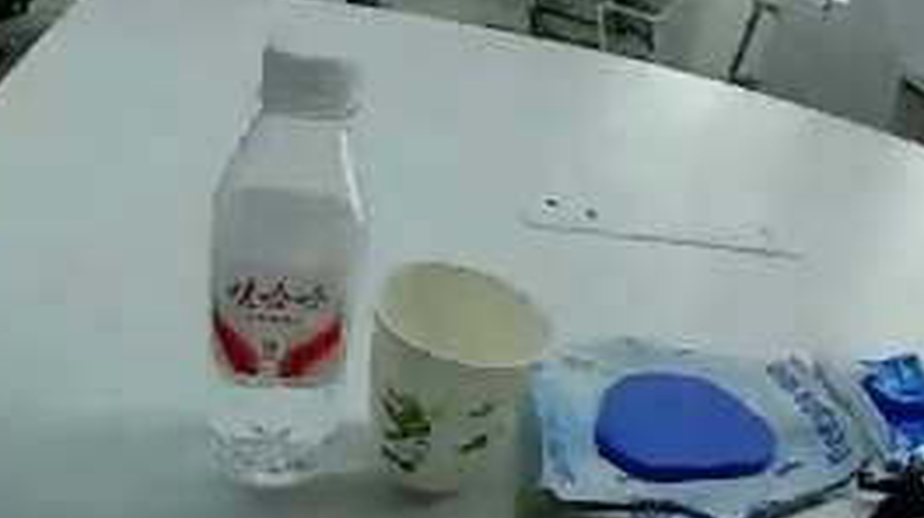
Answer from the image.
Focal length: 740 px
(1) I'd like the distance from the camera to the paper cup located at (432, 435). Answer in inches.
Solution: about 11.1 inches
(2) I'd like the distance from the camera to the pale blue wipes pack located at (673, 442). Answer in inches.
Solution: about 14.4 inches
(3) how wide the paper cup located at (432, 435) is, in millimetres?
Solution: about 62 millimetres
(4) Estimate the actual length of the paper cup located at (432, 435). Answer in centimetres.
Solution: about 9.1 centimetres
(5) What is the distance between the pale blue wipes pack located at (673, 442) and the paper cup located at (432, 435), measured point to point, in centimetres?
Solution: about 14.0 centimetres
